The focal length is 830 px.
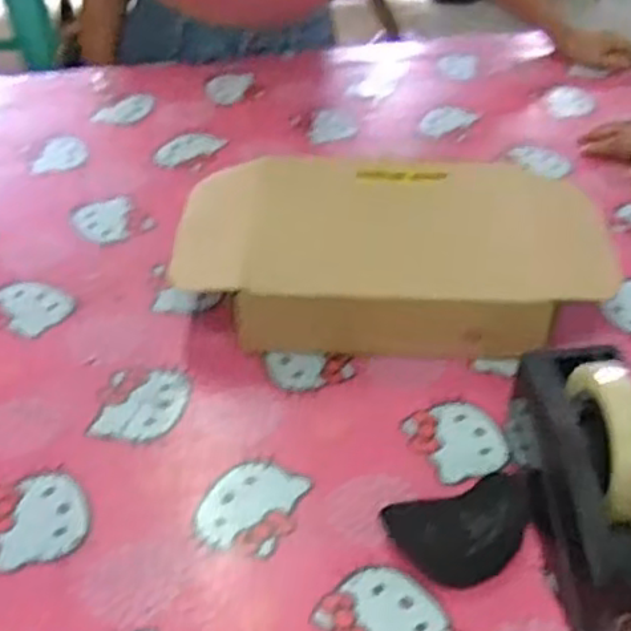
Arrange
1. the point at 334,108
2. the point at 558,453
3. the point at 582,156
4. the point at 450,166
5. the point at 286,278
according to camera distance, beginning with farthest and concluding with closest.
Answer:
the point at 334,108 → the point at 582,156 → the point at 450,166 → the point at 286,278 → the point at 558,453

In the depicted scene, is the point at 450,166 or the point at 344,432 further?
the point at 450,166

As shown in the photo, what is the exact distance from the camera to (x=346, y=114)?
3.490 feet

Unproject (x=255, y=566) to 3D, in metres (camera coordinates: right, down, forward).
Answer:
(-0.041, 0.175, 0.576)

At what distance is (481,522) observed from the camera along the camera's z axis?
0.560m

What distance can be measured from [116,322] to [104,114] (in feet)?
1.299

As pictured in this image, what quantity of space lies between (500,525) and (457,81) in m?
0.762

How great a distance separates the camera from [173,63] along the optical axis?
1.169 meters

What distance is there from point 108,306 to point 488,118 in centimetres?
55.1

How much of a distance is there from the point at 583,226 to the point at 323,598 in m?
0.399

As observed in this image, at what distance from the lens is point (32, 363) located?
0.725 m

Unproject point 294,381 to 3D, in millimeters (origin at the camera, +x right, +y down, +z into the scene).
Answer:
(-17, 56, 699)

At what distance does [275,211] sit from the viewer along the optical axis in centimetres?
74.1

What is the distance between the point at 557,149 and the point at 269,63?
16.18 inches

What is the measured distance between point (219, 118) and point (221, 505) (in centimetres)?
58.8

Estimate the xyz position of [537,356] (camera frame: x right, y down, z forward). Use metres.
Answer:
(0.160, 0.030, 0.589)

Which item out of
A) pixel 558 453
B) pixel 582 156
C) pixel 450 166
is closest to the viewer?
pixel 558 453

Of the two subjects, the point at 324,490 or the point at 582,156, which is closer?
the point at 324,490

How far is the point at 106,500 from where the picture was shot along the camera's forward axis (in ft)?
2.025

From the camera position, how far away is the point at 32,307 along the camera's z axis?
779 mm

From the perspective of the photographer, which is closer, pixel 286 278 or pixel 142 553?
pixel 142 553

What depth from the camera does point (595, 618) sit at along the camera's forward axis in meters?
0.486

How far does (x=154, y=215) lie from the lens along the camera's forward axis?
0.882 metres
